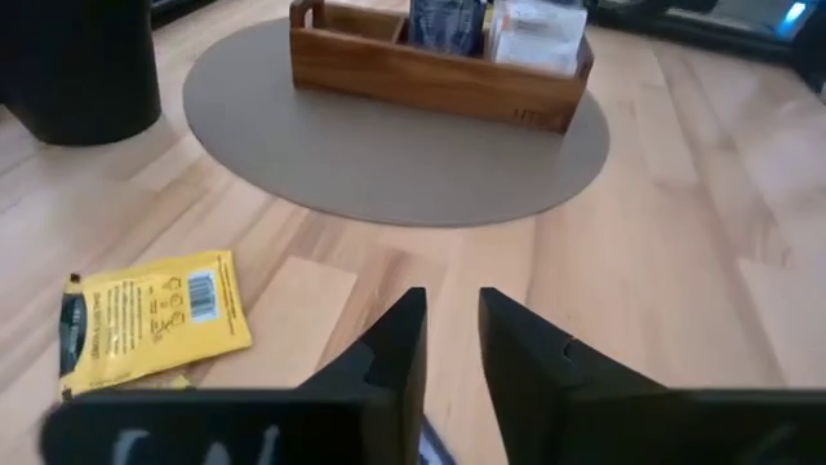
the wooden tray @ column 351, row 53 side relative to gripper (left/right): Left
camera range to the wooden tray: 33.4 centimeters
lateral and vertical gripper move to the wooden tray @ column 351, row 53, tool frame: Left 6.3 centimeters; up 7.9 centimeters
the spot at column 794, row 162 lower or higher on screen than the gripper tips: Higher
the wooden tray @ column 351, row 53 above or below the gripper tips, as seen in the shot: Above
